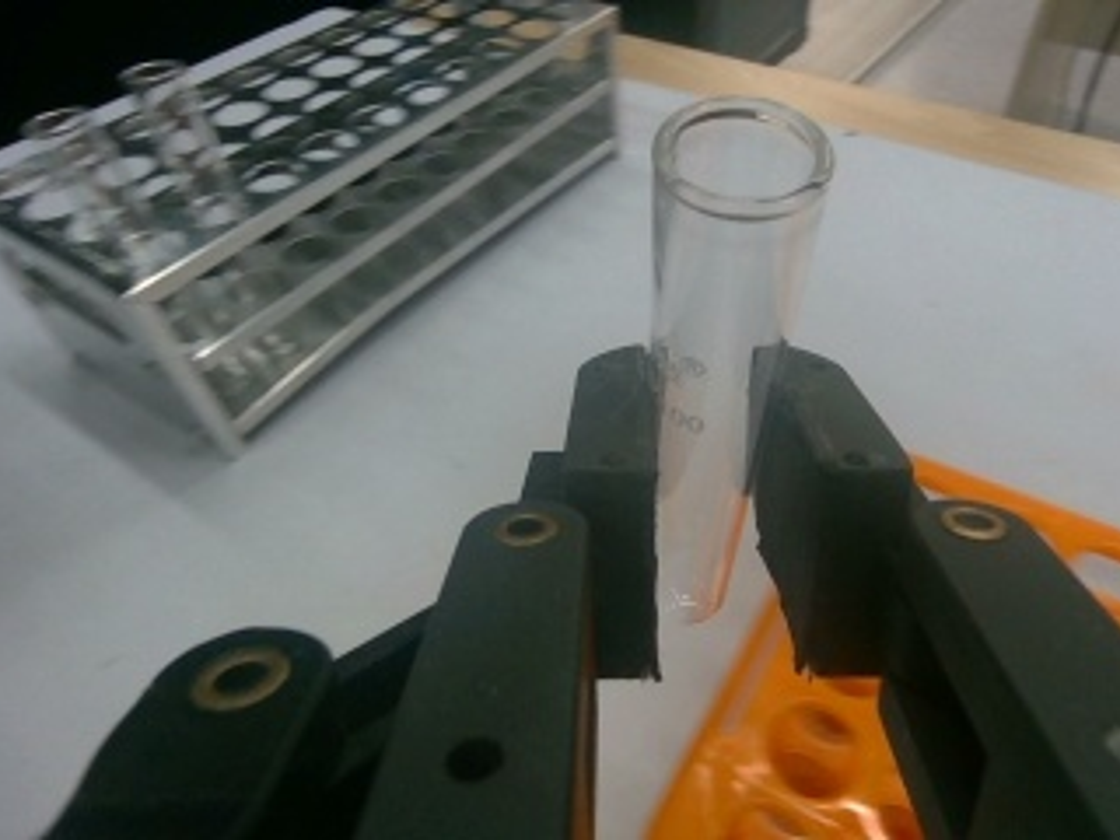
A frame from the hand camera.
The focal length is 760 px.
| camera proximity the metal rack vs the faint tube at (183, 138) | faint tube |
